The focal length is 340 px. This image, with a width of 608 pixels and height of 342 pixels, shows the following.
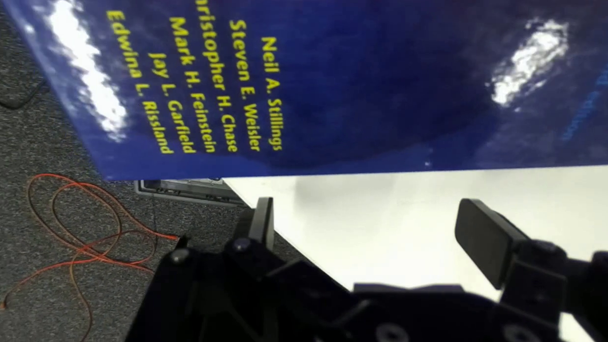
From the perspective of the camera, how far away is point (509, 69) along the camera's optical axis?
0.106 metres

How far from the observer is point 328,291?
86 mm

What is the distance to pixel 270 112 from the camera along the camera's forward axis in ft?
0.375

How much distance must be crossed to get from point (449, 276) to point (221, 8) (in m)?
0.195

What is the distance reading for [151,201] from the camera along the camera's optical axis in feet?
3.324

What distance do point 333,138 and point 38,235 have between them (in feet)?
4.235

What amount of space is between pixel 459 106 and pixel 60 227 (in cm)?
125.9

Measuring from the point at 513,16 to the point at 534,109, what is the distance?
1.42 inches

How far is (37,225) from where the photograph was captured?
1043 millimetres

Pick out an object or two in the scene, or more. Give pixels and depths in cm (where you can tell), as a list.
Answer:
- orange cable (86, 253)
- glossy blue book (362, 80): 10.7 cm

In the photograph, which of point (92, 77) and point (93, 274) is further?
point (93, 274)

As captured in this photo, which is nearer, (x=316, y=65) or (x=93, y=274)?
(x=316, y=65)

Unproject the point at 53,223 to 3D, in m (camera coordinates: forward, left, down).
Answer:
(1.042, 0.785, 0.166)

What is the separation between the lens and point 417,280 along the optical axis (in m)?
0.210

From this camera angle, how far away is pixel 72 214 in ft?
3.369

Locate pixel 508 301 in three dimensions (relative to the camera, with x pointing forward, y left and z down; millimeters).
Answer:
(81, -48, 31)

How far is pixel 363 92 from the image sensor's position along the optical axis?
110 mm

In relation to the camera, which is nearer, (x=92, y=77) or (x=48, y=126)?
(x=92, y=77)
